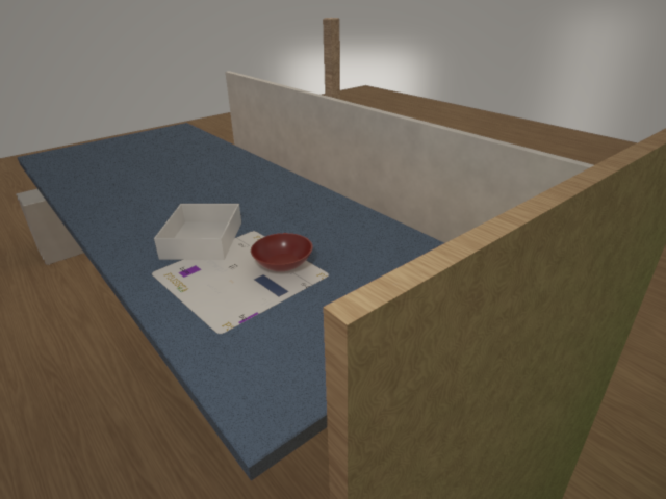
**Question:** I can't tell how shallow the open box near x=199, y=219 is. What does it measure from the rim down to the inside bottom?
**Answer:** 0.05 metres

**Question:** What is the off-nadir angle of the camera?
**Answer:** 59°

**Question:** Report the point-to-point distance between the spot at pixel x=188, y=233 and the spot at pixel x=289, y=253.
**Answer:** 0.25 metres

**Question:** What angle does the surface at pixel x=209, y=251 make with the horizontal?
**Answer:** 90°

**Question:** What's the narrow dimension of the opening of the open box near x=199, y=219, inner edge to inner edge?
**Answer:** 0.13 metres

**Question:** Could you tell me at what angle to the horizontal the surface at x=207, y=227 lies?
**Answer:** 1°

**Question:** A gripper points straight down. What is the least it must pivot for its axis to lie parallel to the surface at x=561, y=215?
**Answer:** 0°

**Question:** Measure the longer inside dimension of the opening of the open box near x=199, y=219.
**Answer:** 0.16 metres

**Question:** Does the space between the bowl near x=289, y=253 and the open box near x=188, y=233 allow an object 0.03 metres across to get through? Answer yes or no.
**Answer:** yes

